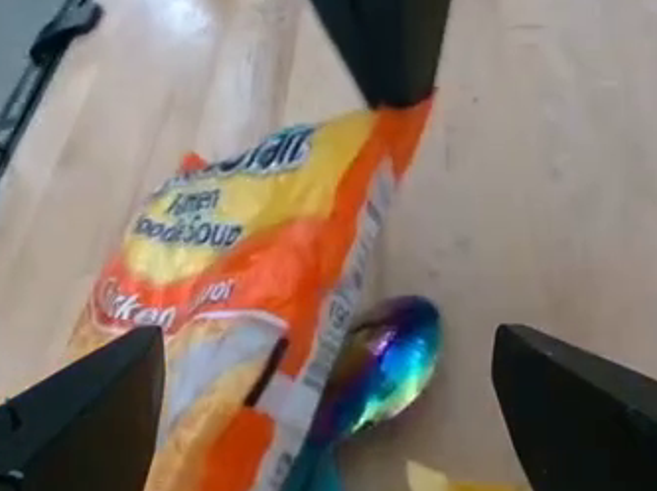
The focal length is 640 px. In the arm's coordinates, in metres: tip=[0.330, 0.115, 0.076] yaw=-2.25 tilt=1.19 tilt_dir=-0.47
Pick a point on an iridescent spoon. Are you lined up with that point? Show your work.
Iridescent spoon: pixel (375, 373)
Where the gripper would land if it went straight down: (427, 477)
Offset right in the picture ~ -0.007 m
Offset up in the picture ~ 0.026 m
Picture right, in the arm's axes = (cos(yaw), sin(yaw)) = (cos(-2.25), sin(-2.25)) = (-0.628, -0.778)
Picture up, in the arm's axes = (-sin(yaw), cos(yaw)) = (0.778, -0.628)
Move = offset right * picture right + offset up * picture up = -0.007 * (-0.628, -0.778) + 0.026 * (0.778, -0.628) = (0.025, -0.011) m
Goal = tip + move = (0.330, 0.115) + (0.025, -0.011) = (0.355, 0.104) m
Length of the move = sqrt(0.025**2 + (-0.011)**2) = 0.027 m
Lined up (within 0.02 m)? 0.027 >= 0.02, so no
